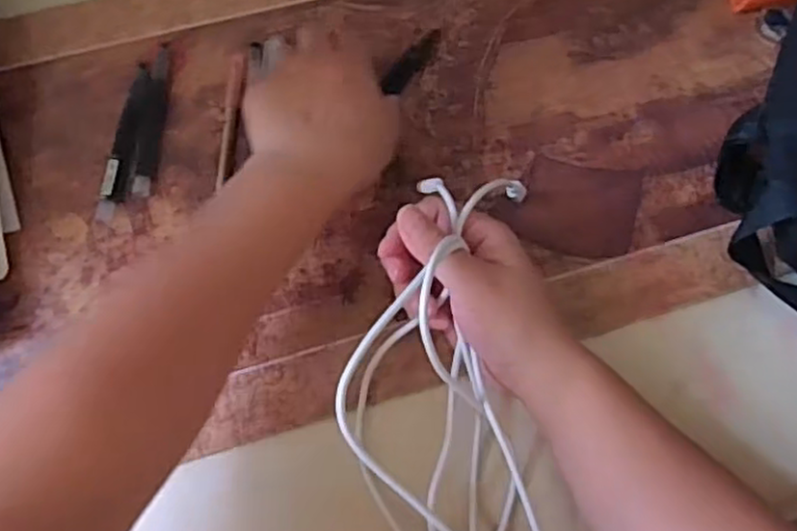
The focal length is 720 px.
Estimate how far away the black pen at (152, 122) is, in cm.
47.8
